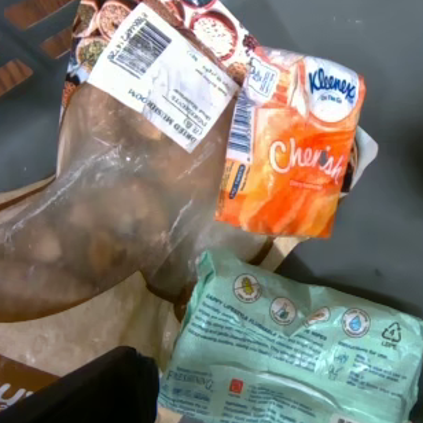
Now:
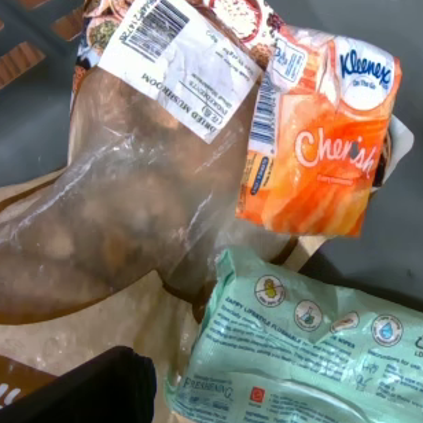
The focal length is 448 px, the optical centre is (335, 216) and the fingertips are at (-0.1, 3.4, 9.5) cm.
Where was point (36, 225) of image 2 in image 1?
[27, 229]
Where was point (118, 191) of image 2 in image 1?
[105, 197]
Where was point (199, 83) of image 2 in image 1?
[181, 97]
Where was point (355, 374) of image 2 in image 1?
[327, 364]
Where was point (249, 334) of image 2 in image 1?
[229, 328]
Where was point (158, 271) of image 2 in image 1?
[142, 272]
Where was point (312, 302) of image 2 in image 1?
[286, 299]
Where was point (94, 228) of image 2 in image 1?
[81, 232]
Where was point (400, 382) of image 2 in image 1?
[368, 370]
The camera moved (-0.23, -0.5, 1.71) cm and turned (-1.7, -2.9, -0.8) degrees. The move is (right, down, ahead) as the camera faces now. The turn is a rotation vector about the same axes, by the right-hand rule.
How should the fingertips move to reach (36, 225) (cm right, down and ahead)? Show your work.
In image 1: (27, 229)
Lens distortion: small
Without the rotation = (27, 229) rotated by (1.7, 2.9, 0.8) degrees = (59, 211)
Shift in x = 59 - 36 = 23 px
Pixels from centre = 59 - 335 = -276 px
Depth = (focal length · move right - pixels from centre · move ahead) / shift = (448 · (-0.23) - (-276) · 1.71) / 23 = (-103.04 - (-471.96)) / 23 = 368.92 / 23 = 16.0 cm
Right of the camera = (x - centre x) · depth / focal length = (36 - 335) · 16.0 / 448 = -10.7 cm
Down from the camera = (y - centre y) · depth / focal length = (225 - 216) · 16.0 / 448 = 0.3 cm
From the fingertips = (right, down, depth) - fingertips = (-10.7, 0.3, 16.0) - (-0.1, 3.4, 9.5) = (-10.6, -3.1, 6.5) cm
Between the fingers? no
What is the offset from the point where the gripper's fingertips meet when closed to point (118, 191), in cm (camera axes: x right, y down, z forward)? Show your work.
In image 1: (105, 197)
Lens distortion: small
Without the rotation = (105, 197) rotated by (1.7, 2.9, 0.8) degrees = (133, 181)
Shift in x = 133 - 118 = 15 px
Pixels from centre = 133 - 335 = -202 px
Depth = (focal length · move right - pixels from centre · move ahead) / shift = (448 · (-0.23) - (-202) · 1.71) / 15 = (-103.04 - (-345.42)) / 15 = 242.38 / 15 = 16.2 cm
Right of the camera = (x - centre x) · depth / focal length = (118 - 335) · 16.2 / 448 = -7.8 cm
Down from the camera = (y - centre y) · depth / focal length = (191 - 216) · 16.2 / 448 = -0.9 cm
From the fingertips = (right, down, depth) - fingertips = (-7.8, -0.9, 16.2) - (-0.1, 3.4, 9.5) = (-7.7, -4.3, 6.7) cm
Between the fingers? no
